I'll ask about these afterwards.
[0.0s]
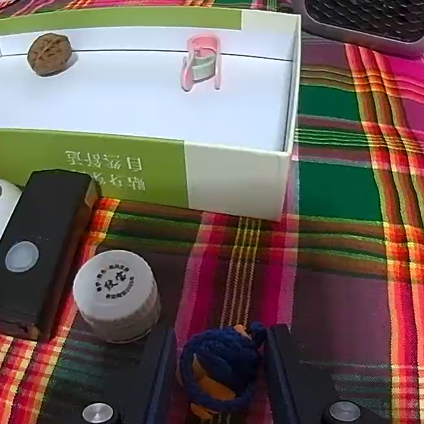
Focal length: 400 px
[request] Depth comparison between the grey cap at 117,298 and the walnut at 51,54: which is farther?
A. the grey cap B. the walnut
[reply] B.
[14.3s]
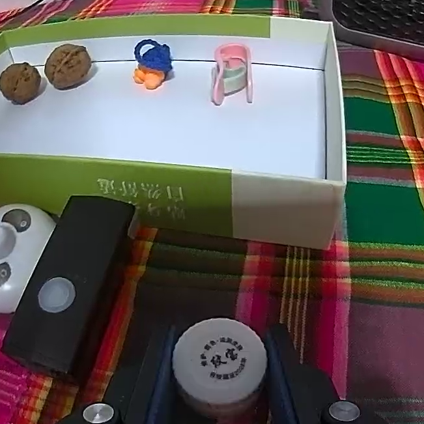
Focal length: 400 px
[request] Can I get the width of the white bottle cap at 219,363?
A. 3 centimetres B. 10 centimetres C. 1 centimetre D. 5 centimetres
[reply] A.
